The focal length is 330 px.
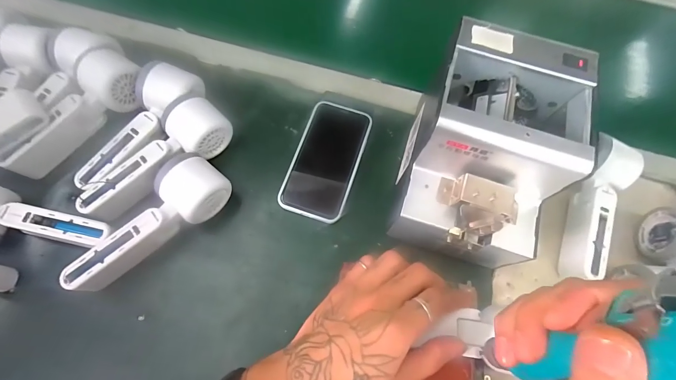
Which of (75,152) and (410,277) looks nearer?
(410,277)

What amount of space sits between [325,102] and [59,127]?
28.4 cm

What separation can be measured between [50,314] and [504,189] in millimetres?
443

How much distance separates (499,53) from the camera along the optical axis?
28.2 centimetres

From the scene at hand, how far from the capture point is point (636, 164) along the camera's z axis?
0.356 meters

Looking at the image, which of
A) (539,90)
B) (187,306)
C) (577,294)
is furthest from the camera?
(187,306)

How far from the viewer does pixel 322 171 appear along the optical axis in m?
0.386

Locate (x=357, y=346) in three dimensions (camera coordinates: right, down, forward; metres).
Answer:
(0.014, 0.111, 0.237)

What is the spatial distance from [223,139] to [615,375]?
1.216ft

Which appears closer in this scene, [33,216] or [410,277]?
[410,277]

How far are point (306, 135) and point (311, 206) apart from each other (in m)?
0.089

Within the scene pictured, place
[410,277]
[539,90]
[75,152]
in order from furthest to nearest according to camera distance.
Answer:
[75,152]
[539,90]
[410,277]

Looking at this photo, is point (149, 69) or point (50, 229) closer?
point (50, 229)

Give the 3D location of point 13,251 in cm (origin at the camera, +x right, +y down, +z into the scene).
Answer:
(-31.9, 6.0, 32.6)

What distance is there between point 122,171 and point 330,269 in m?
0.235

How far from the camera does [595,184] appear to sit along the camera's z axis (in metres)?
0.359

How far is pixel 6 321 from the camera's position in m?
0.318

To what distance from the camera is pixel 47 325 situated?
32.5 centimetres

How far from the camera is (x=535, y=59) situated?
0.915 feet

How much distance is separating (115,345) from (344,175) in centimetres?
28.5

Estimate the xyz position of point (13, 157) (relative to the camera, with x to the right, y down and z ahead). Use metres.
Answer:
(-0.324, -0.032, 0.331)

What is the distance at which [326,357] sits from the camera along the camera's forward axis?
0.789ft

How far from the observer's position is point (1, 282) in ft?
1.009
